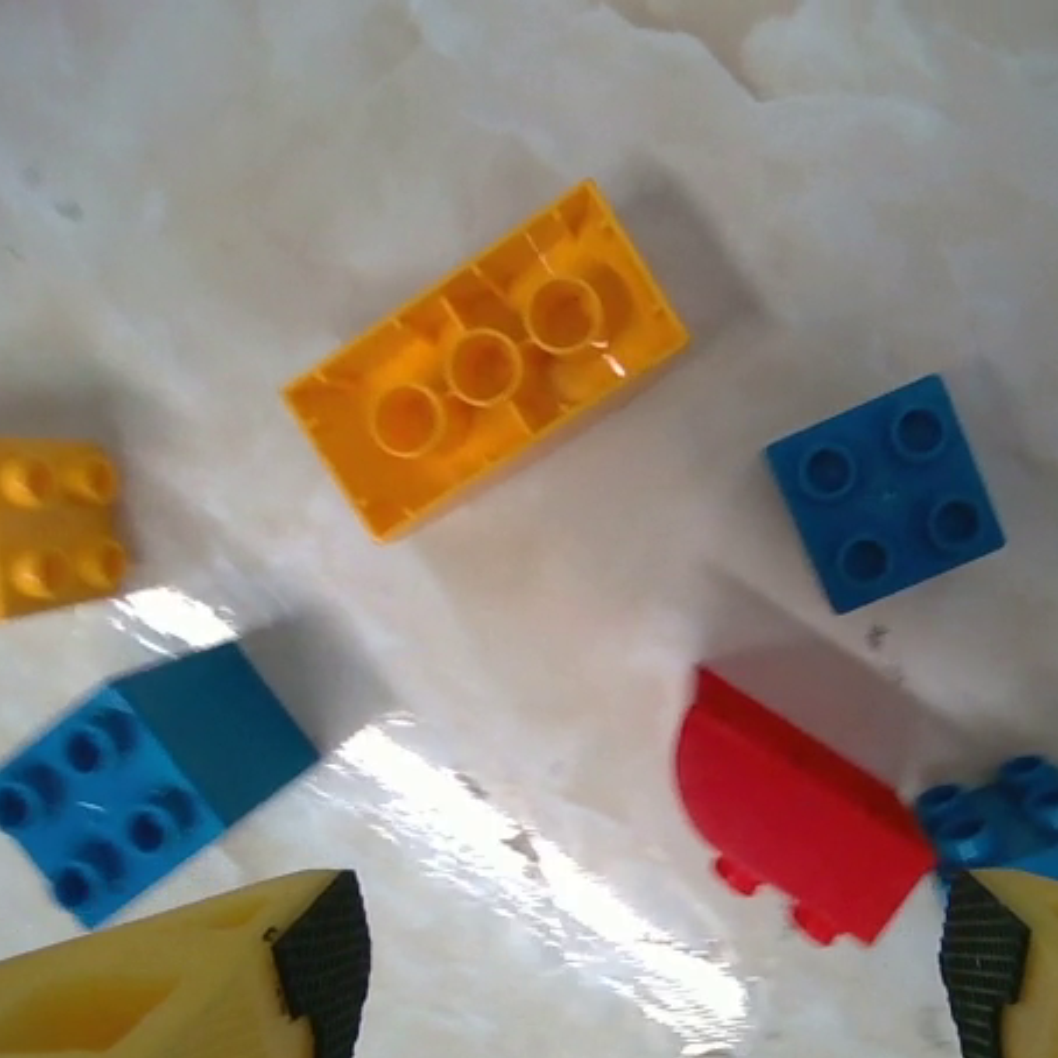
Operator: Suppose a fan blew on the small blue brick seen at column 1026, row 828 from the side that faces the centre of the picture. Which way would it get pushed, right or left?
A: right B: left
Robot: A
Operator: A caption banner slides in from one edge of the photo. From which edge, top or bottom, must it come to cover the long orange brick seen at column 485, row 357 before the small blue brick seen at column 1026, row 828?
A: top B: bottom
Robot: A
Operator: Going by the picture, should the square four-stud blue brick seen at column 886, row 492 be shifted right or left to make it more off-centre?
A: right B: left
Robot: A
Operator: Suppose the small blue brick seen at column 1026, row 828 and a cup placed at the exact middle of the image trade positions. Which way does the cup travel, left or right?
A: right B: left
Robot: A
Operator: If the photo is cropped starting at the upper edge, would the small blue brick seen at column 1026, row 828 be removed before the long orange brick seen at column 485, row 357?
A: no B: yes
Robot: A
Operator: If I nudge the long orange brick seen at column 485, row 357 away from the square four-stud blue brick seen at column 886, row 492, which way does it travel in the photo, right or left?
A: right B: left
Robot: B
